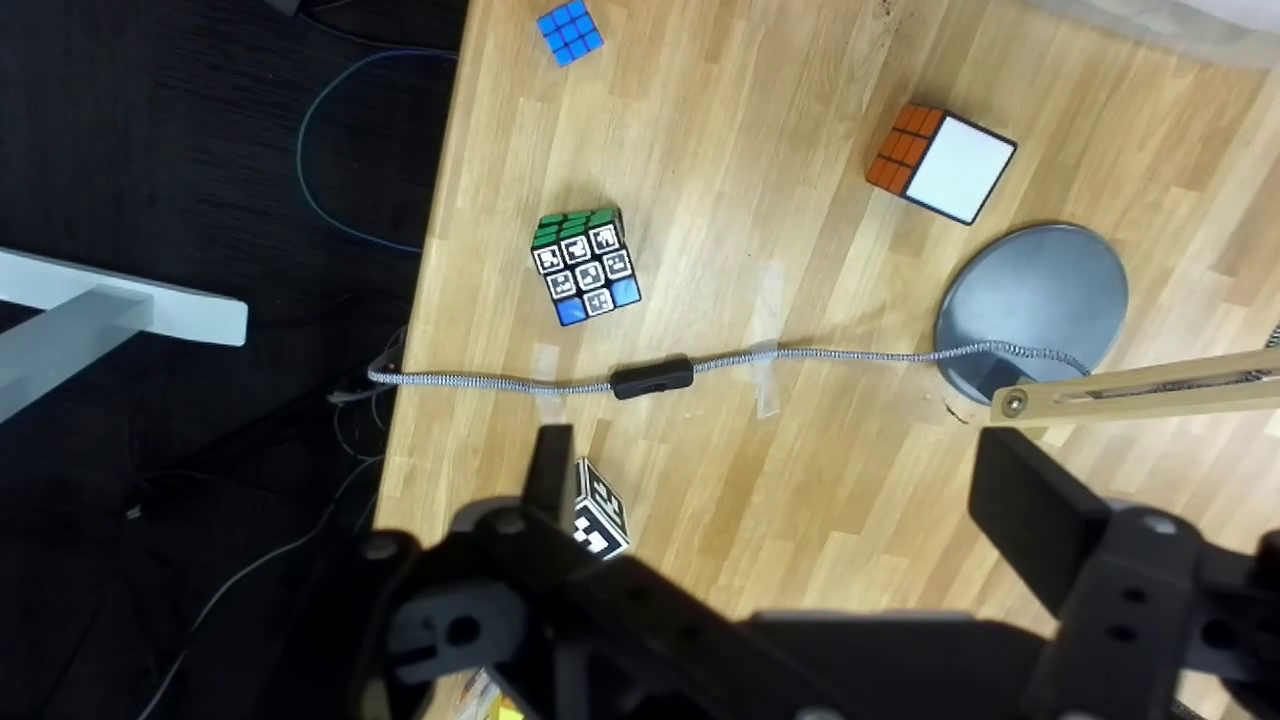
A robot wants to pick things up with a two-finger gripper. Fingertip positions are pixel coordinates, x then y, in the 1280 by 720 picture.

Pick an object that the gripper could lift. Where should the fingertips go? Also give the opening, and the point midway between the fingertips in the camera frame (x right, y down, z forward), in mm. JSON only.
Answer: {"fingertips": [[531, 278], [640, 237]], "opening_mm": 77, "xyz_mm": [-36, -69, 481]}

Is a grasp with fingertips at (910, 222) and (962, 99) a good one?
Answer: Yes

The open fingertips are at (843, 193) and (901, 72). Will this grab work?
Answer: No

